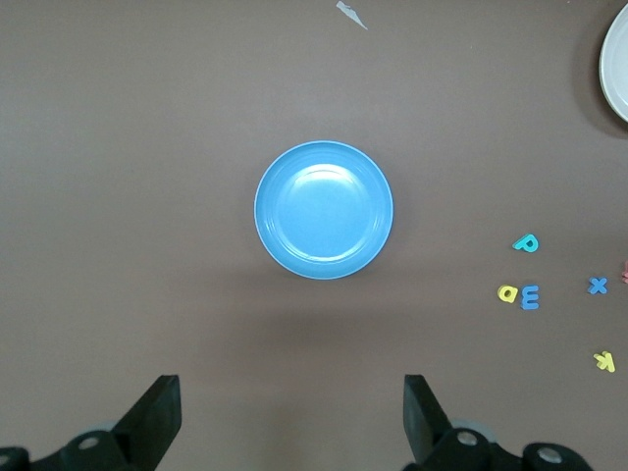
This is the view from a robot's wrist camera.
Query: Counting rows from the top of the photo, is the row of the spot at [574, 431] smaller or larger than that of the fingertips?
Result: The row number is larger for the spot at [574, 431].
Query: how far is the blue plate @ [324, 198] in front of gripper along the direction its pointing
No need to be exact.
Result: Estimated 40 cm.
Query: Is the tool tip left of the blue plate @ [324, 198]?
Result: Yes
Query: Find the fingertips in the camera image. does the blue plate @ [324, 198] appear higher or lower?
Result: In the camera image, the blue plate @ [324, 198] appears higher than the fingertips.
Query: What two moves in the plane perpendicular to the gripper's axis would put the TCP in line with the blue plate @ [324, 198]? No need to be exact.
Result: Go 2 cm right and 9 cm up.
